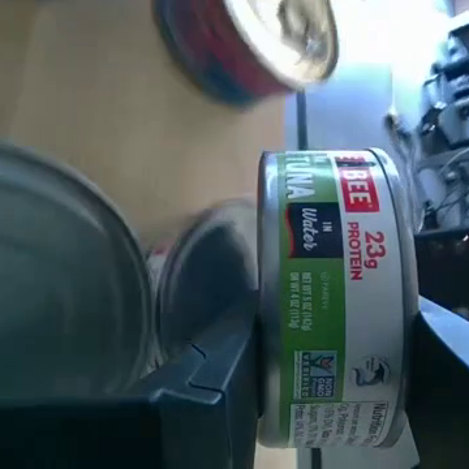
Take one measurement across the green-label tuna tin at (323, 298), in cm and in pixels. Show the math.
Physical size ≈ 3.2 cm
Opposite edges: (259, 298), (416, 298)
Size in the image = 416 - 259 = 157 px
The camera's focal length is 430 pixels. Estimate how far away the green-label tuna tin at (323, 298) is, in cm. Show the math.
Depth = focal length · physical size / size in the image = 430 · 3.2 / 157 = 8.8 cm
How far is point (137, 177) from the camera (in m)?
0.169
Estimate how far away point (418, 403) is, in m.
0.084
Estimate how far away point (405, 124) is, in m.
3.070
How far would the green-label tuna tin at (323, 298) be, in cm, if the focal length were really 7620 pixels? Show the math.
Depth = focal length · physical size / size in the image = 7620 · 3.2 / 157 = 155.3 cm
